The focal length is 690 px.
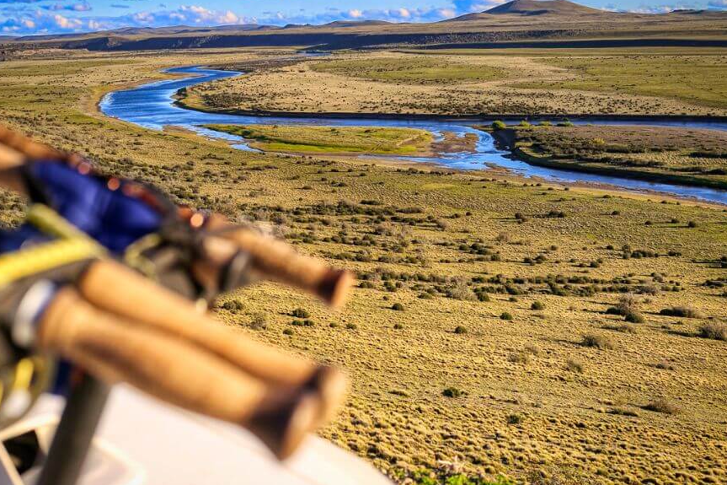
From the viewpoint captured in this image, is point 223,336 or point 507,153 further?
point 507,153

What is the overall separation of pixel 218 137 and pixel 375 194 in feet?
95.2

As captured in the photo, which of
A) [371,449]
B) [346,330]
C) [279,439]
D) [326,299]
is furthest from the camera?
[346,330]

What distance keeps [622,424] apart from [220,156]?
158 ft

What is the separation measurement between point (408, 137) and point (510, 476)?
60178mm

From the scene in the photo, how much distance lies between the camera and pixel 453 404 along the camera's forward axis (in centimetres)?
1387

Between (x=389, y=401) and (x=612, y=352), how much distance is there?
8.45 m

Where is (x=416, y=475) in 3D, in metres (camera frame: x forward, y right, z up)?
(9.99, 0.76, -3.36)

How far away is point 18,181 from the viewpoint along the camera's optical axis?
192 centimetres

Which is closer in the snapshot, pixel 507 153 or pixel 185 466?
pixel 185 466

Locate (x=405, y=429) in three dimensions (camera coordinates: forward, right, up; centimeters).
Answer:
(1195, 73, -324)

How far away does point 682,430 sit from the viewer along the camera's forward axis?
14.0 metres

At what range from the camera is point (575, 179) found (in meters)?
53.4

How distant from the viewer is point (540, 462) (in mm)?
11455

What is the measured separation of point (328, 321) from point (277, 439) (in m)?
18.1

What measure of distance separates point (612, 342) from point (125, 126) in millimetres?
63450

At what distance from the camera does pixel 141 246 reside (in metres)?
1.75

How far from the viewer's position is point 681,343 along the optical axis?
20.7m

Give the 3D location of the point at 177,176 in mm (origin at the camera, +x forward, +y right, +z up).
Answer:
(48169, -13213, 4664)

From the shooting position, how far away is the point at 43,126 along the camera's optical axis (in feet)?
219

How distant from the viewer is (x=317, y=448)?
17.3 feet

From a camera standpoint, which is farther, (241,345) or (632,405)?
(632,405)

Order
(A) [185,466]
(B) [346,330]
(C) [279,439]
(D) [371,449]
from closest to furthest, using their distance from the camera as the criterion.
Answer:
(C) [279,439] → (A) [185,466] → (D) [371,449] → (B) [346,330]
